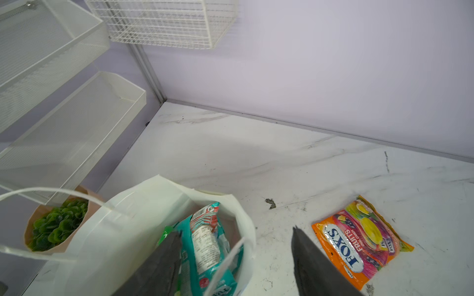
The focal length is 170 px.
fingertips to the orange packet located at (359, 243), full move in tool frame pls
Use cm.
28.1 cm right, then 26.7 cm down, then 18.2 cm forward
